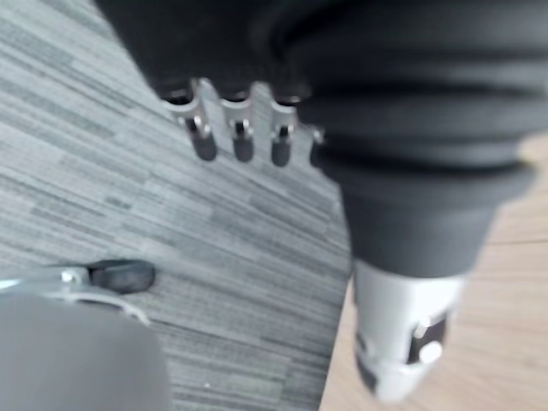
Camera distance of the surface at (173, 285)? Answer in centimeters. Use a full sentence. The distance between the lens and the surface at (173, 285) is 55.2 centimeters.
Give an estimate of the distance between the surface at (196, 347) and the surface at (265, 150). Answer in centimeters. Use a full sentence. Measured in 3D, the distance from the surface at (196, 347) to the surface at (265, 150) is 49.8 centimeters.
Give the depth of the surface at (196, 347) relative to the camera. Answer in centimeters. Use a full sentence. Looking through the camera, the surface at (196, 347) is about 55.4 centimeters away.
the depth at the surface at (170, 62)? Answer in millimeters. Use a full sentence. The surface at (170, 62) appears at a camera distance of 62 millimeters.
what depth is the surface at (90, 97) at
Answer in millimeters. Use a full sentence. The z-distance from the camera to the surface at (90, 97) is 538 millimeters.
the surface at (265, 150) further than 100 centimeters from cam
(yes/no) No.
